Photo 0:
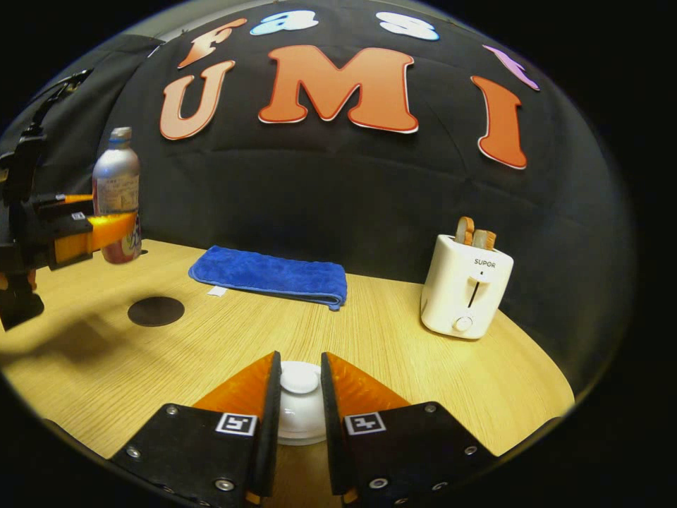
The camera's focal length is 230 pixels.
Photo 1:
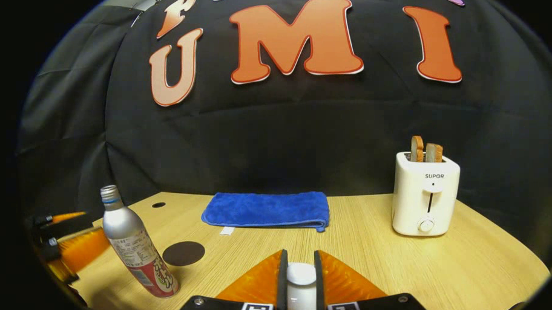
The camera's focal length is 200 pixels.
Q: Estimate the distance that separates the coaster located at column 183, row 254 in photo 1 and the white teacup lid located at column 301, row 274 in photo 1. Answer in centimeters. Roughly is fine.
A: The distance from the coaster located at column 183, row 254 in photo 1 to the white teacup lid located at column 301, row 274 in photo 1 is 31 centimeters.
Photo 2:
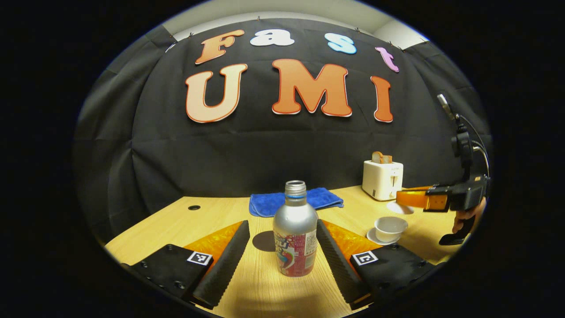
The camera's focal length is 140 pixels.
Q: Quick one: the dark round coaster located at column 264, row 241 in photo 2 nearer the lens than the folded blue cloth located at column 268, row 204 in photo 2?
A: Yes.
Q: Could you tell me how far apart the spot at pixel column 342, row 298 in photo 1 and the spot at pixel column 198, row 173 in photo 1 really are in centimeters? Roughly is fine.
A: distance from the spot at pixel column 342, row 298 in photo 1 to the spot at pixel column 198, row 173 in photo 1 is roughly 66 centimeters
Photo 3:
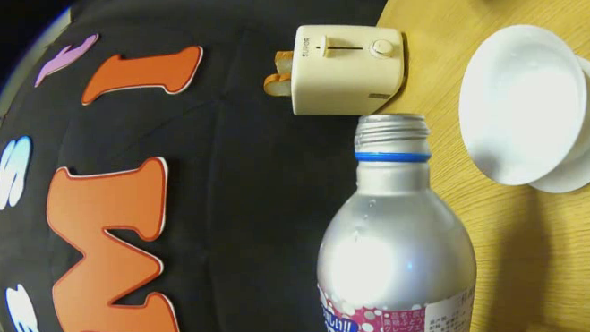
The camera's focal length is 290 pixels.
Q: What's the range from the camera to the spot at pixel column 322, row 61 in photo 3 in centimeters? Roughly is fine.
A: The distance from the camera to the spot at pixel column 322, row 61 in photo 3 is 36 centimeters.
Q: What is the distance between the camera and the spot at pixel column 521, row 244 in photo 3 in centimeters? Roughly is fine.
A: The spot at pixel column 521, row 244 in photo 3 has a depth from the camera of 13 centimeters.
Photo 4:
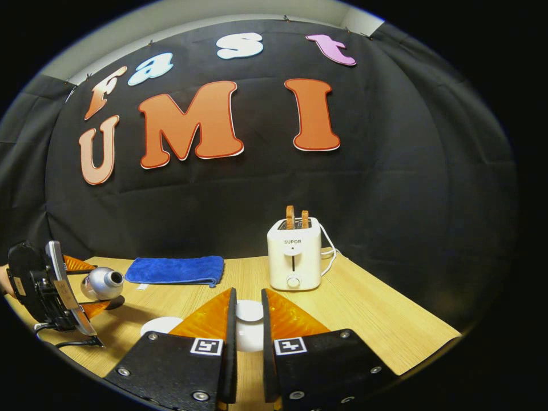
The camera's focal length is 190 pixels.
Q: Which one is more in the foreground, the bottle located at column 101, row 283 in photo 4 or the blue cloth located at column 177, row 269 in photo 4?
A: When the bottle located at column 101, row 283 in photo 4 and the blue cloth located at column 177, row 269 in photo 4 are compared by distance to the camera, the closer is the bottle.
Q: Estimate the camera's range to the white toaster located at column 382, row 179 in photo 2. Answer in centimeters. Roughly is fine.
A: The white toaster located at column 382, row 179 in photo 2 appears at a camera distance of 43 centimeters.
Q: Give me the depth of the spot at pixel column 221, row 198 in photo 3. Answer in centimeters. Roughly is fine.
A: The spot at pixel column 221, row 198 in photo 3 is at a depth of 48 centimeters.
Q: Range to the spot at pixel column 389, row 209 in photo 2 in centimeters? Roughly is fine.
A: By my estimate, the spot at pixel column 389, row 209 in photo 2 is 35 centimeters from the camera.
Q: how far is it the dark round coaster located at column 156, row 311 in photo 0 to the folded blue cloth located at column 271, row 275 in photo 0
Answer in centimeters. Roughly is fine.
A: In the real scene, the dark round coaster located at column 156, row 311 in photo 0 and the folded blue cloth located at column 271, row 275 in photo 0 are separated by 23 centimeters, point to point.
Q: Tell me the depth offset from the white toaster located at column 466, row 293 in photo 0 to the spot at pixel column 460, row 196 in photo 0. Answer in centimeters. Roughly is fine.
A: Measured from the camera, the spot at pixel column 460, row 196 in photo 0 sits behind the white toaster located at column 466, row 293 in photo 0 by 16 centimeters.
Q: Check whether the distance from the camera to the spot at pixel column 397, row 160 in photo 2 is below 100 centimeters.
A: Yes.
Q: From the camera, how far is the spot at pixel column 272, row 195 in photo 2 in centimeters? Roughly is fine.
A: Looking through the camera, the spot at pixel column 272, row 195 in photo 2 is about 53 centimeters away.
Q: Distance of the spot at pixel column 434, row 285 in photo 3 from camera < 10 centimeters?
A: Yes.
